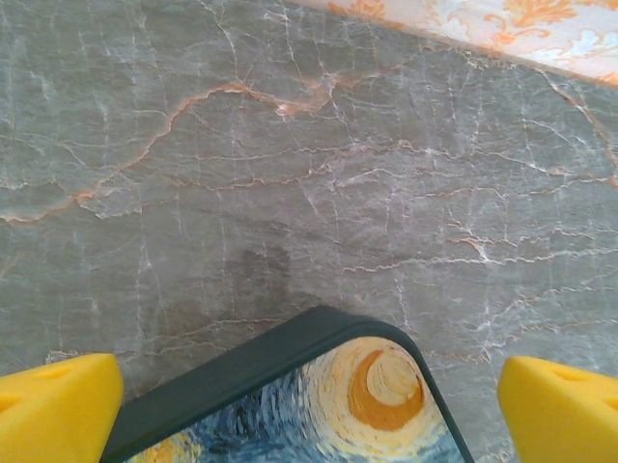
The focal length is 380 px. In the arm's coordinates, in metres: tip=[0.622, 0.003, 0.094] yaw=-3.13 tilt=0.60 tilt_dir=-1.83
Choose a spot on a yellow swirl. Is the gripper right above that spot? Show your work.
Yellow swirl: at (386, 387)
Where the gripper would land: (309, 372)
Error right in the image ≈ 0.019 m
Error up in the image ≈ -0.004 m
Image right, in the arm's axes = (cos(yaw), sin(yaw)) = (cos(-3.13), sin(-3.13)) = (-1.000, -0.012)
Image up, in the arm's axes = (-sin(yaw), cos(yaw)) = (0.012, -1.000)
Move = error right × image right + error up × image up = 0.019 × (-1.000, -0.012) + (-0.004) × (0.012, -1.000) = (-0.019, 0.004) m
New position = tip + move = (0.622, 0.003) + (-0.019, 0.004) = (0.603, 0.007) m
Length of the move = √((-0.019)² + 0.004²) = 0.019 m
Lined up (within 0.02 m)? 0.019 < 0.02, so yes
